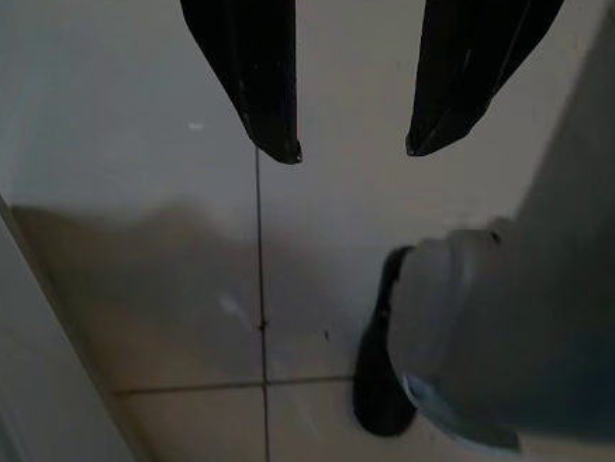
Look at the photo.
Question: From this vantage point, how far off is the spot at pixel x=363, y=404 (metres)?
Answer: 0.591 m

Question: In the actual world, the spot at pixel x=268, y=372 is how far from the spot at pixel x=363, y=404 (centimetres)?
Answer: 10.8 cm

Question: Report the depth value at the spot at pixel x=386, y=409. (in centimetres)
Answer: 58.3 cm

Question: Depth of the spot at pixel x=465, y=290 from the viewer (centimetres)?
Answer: 25.4 cm

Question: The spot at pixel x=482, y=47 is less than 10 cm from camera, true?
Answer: yes

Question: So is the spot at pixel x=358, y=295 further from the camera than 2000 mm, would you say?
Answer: no

